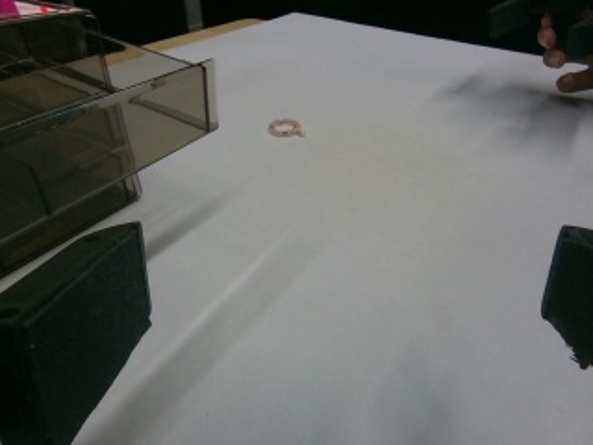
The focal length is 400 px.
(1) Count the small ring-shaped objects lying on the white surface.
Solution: Just one
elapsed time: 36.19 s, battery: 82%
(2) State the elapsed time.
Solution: 36.19 s
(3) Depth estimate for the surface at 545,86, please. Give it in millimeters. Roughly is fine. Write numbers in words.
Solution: four hundred twenty-seven millimetres
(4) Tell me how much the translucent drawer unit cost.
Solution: Can't tell from the photo
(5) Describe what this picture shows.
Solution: A white tabletop holds a small pinkish ring-shaped object, with a smoky translucent drawer unit pulled open on the left, dark gripper jaws at the sides and someone's fingers at the upper right.
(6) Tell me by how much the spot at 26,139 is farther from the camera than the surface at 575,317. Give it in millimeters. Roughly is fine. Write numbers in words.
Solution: forty-one millimetres
